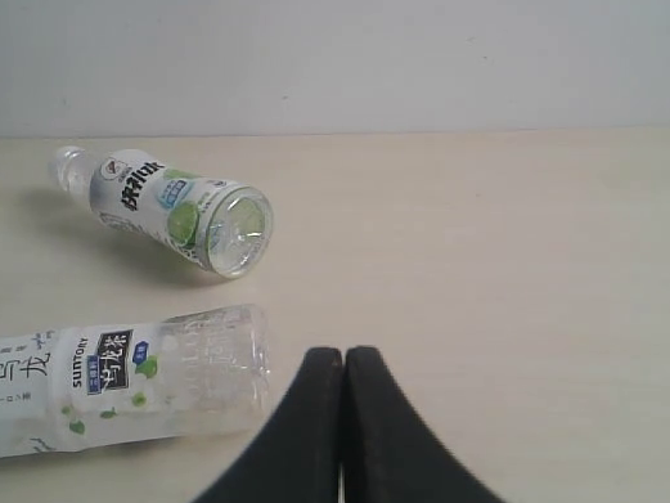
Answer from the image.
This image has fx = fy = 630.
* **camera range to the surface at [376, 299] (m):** 0.449
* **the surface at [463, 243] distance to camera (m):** 0.501
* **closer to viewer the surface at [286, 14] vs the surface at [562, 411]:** surface at [562, 411]
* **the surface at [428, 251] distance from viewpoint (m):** 0.493
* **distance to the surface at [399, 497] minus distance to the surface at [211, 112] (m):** -0.621
